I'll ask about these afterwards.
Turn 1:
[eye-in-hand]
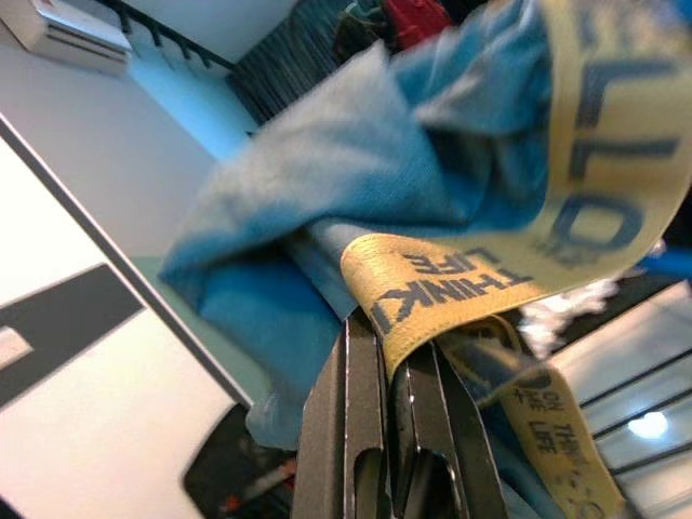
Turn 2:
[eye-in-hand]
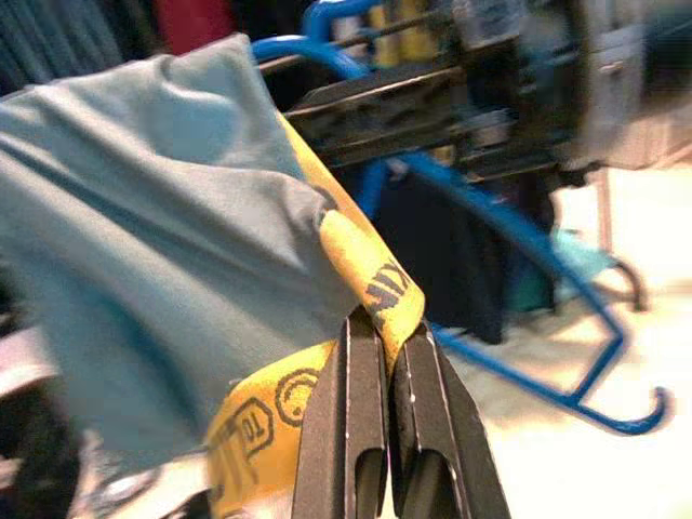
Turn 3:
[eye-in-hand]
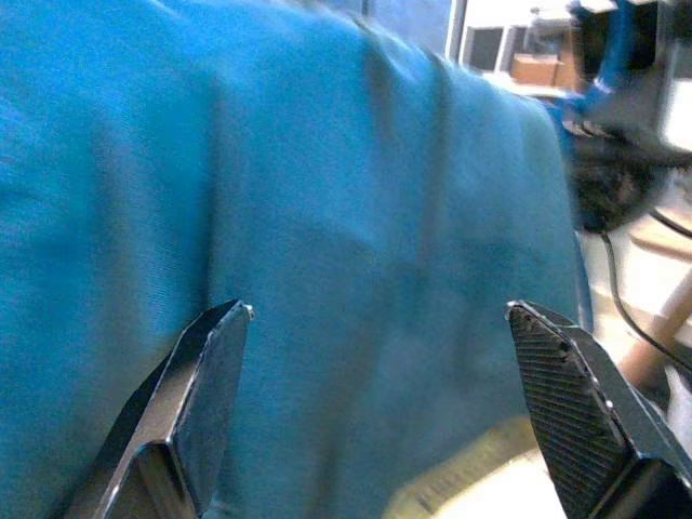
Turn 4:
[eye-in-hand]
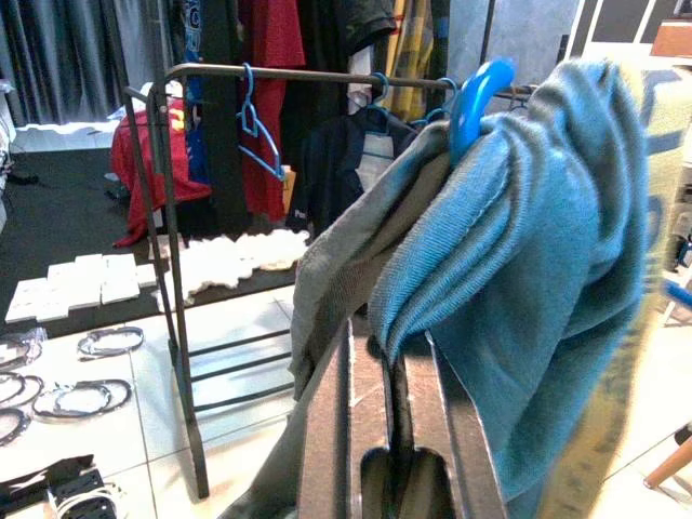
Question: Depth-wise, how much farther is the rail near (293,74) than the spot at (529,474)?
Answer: 704 mm

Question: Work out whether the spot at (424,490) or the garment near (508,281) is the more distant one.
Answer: the garment near (508,281)

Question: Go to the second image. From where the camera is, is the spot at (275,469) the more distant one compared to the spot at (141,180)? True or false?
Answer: false

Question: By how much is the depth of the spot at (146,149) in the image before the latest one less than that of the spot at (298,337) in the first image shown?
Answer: 30 mm

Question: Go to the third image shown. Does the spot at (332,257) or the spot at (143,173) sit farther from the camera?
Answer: the spot at (332,257)

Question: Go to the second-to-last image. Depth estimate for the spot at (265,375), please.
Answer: 111 mm

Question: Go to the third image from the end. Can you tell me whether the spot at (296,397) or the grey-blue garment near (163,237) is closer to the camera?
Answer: the spot at (296,397)

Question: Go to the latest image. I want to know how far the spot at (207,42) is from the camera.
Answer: 826 mm

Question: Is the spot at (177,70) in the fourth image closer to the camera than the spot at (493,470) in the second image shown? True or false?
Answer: false

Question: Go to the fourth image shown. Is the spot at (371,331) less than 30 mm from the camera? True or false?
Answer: false

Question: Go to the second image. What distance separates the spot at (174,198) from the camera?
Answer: 125 mm

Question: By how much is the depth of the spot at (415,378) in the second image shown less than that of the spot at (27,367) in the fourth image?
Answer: 1097 mm

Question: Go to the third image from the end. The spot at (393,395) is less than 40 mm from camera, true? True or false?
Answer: false

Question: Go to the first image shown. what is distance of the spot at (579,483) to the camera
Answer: 119 mm

